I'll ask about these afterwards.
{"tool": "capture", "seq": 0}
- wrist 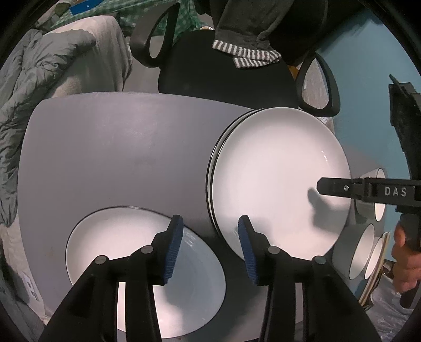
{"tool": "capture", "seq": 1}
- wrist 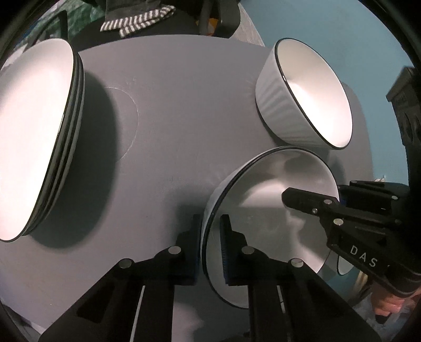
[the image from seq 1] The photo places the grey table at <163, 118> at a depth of 14 cm.
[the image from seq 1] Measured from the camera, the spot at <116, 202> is 13 cm away.
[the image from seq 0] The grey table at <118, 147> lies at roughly 15 cm from the camera.
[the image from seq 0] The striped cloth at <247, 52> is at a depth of 42 cm.
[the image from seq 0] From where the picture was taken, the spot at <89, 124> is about 14 cm away.
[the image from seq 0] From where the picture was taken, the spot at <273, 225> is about 15 cm away.
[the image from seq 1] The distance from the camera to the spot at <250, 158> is 16 cm.
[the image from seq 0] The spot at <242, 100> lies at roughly 42 cm from the camera.
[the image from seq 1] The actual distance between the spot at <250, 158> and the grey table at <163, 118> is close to 9 cm.
